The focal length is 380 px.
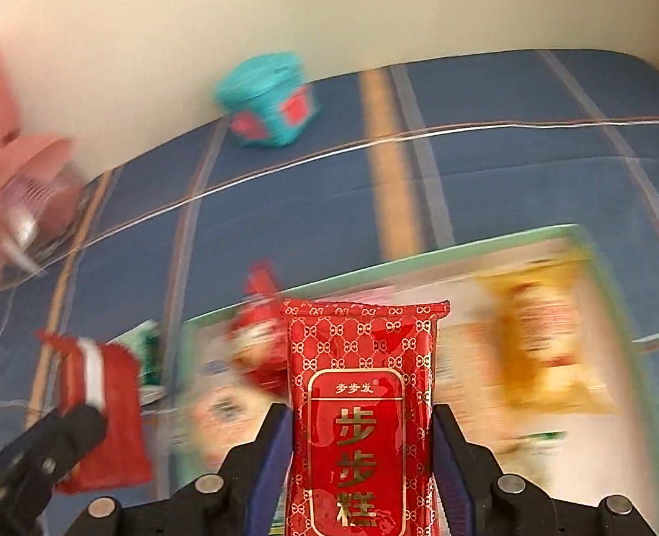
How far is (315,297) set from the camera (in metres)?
0.259

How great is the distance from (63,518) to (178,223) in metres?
0.339

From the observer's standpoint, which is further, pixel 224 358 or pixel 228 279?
pixel 228 279

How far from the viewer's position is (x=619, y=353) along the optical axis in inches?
6.95

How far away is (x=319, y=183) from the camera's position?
343 mm

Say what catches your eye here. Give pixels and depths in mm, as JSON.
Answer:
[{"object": "red cake packet", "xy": [363, 451], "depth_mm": 101}, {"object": "tray", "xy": [561, 235], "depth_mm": 222}, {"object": "yellow bag", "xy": [542, 342], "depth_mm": 163}]

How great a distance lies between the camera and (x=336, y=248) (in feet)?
0.977

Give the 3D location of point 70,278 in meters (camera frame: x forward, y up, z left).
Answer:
(0.415, -0.003, 0.346)

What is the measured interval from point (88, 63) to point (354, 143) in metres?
0.393

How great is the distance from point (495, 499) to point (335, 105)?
42.3 centimetres

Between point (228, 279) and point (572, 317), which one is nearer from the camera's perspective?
point (572, 317)

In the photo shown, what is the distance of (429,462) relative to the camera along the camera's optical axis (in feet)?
0.322

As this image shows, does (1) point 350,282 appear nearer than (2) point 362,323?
No

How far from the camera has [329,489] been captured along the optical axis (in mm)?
99

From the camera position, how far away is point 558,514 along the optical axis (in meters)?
0.058

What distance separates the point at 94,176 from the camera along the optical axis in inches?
21.11

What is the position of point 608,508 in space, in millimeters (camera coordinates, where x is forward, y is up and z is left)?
(53, -52, -62)

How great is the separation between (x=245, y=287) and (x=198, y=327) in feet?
0.178
